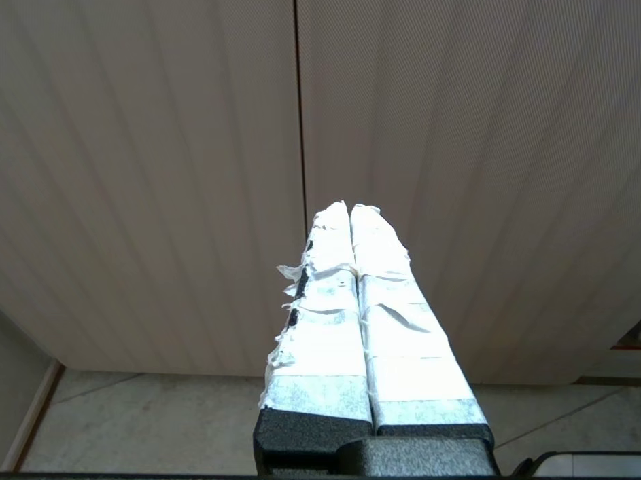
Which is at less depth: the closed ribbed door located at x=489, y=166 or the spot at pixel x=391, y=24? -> the spot at pixel x=391, y=24
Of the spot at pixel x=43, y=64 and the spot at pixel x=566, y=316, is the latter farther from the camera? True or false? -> true
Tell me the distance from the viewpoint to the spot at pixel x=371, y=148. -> 36.5 cm
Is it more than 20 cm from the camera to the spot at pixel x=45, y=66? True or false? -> true
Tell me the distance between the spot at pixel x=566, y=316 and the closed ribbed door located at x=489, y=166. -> 28.7 cm
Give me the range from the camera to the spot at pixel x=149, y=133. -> 36.1 cm
